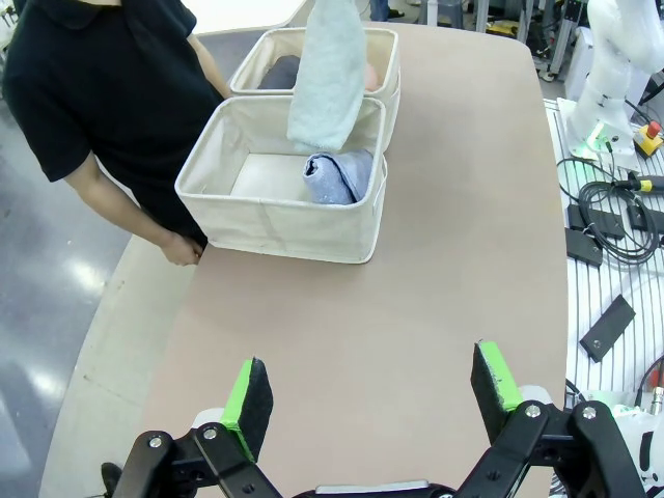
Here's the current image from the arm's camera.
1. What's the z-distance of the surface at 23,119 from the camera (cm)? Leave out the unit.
44
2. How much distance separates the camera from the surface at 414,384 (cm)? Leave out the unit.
48
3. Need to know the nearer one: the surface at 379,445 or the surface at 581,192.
surface at 379,445
